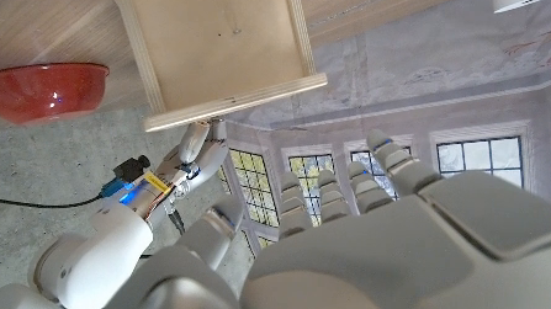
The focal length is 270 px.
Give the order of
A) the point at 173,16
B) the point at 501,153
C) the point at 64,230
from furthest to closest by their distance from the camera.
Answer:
the point at 64,230, the point at 501,153, the point at 173,16

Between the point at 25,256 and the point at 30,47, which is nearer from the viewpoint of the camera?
the point at 30,47

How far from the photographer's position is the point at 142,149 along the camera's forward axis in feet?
3.578

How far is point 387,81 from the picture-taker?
2.298ft

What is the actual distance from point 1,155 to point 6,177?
5.6 centimetres

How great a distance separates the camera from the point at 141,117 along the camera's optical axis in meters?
1.103

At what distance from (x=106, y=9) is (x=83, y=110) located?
223mm

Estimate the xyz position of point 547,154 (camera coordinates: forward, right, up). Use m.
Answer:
(0.545, 0.599, 0.000)

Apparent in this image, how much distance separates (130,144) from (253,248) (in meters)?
0.628

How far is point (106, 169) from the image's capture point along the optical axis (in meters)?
0.995

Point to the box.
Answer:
(222,35)

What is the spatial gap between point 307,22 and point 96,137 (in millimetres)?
832

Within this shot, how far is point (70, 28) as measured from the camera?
0.974 feet

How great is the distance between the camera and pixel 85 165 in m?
0.950

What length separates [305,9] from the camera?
1.346 feet

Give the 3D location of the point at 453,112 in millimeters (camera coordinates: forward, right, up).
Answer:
(629, 436, 94)

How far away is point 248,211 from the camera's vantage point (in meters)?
1.170

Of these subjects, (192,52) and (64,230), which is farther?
(64,230)
